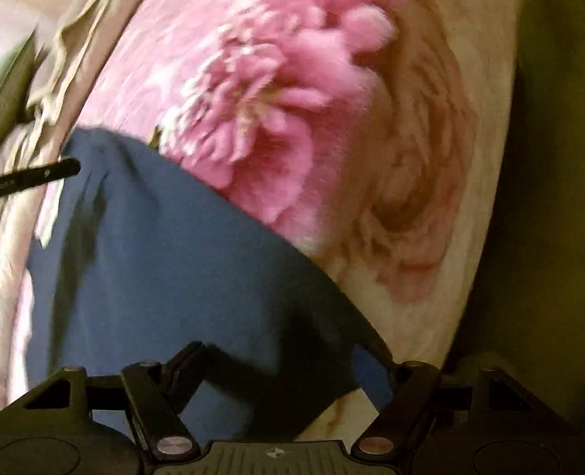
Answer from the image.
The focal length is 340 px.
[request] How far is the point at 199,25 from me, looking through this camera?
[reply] Around 0.346 meters.
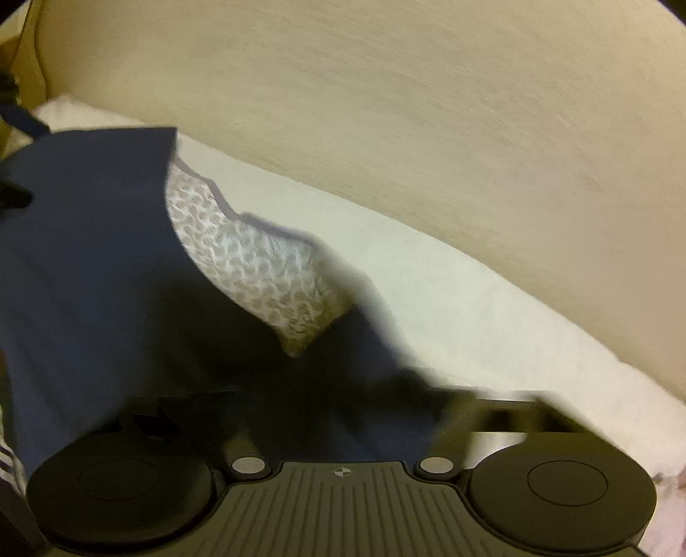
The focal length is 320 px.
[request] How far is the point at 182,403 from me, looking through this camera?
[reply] Around 0.081 meters.
